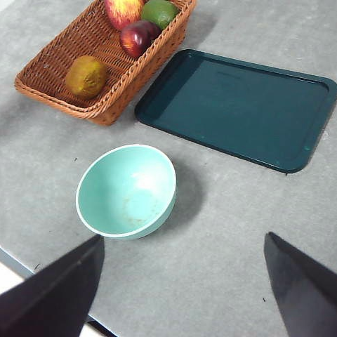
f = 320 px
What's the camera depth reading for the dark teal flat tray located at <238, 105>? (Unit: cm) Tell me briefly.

Estimated at 45.3 centimetres.

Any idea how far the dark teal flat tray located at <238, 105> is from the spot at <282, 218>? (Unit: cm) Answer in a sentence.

It's about 17.9 centimetres.

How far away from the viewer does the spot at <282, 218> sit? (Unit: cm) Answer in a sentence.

The spot at <282, 218> sits about 35.7 centimetres away.

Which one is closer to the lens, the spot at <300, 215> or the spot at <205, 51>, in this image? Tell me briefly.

Should be the spot at <300, 215>.

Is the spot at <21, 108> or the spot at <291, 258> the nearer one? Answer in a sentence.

Pretty sure it's the spot at <291, 258>.

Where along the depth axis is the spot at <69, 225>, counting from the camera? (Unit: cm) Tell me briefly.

Estimated at 42.5 centimetres.

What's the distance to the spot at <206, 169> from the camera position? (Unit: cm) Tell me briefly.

Roughly 41.6 centimetres.

